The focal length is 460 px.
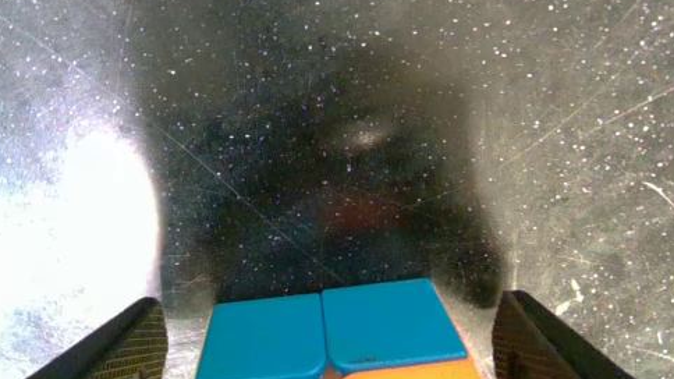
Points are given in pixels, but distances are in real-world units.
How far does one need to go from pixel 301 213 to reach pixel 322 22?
3.9 centimetres

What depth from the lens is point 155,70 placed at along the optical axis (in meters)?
0.083

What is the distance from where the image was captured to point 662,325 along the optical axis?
4.54 inches

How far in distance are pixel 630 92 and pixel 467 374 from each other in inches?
2.48

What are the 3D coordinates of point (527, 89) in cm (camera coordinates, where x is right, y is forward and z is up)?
(3.7, 9.1, 1.9)

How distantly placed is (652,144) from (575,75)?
0.023 meters

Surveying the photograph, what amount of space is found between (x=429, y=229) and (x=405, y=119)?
25 mm

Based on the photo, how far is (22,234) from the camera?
93 millimetres

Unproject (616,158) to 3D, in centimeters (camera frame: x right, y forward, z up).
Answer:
(5.7, 9.8, 0.7)

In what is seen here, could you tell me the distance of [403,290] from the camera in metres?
0.101

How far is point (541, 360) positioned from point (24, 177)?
10.7 centimetres

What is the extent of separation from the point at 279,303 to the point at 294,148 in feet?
0.111

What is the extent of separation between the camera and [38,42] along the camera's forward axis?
0.079 meters

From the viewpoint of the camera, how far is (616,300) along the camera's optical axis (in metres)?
0.112

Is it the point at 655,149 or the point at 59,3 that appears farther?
the point at 655,149

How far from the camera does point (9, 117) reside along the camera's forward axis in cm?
8.4

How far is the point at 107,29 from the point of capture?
0.080m

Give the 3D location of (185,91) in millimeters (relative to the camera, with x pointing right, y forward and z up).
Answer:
(-29, 85, 19)

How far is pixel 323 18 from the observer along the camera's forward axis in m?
0.082
